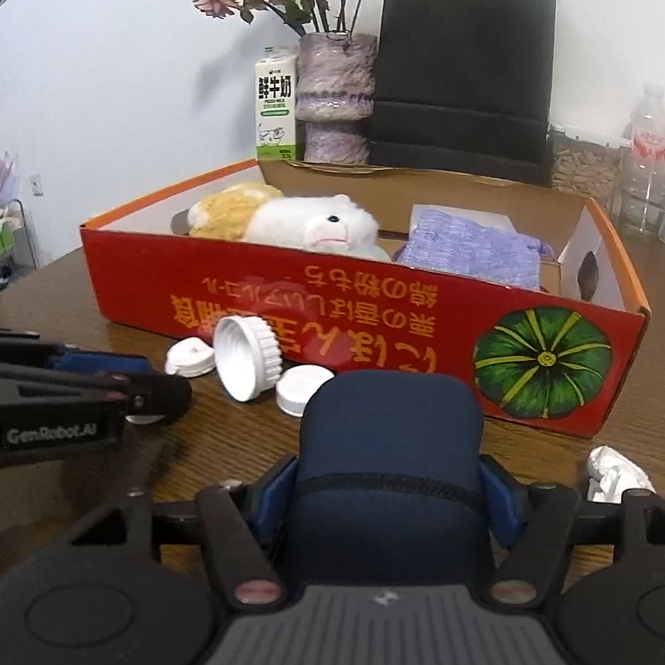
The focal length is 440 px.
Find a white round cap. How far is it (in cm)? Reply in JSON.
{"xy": [248, 359], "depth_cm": 20.4}
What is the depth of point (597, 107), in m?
0.539
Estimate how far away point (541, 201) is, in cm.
34.5
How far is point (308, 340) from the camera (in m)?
0.213
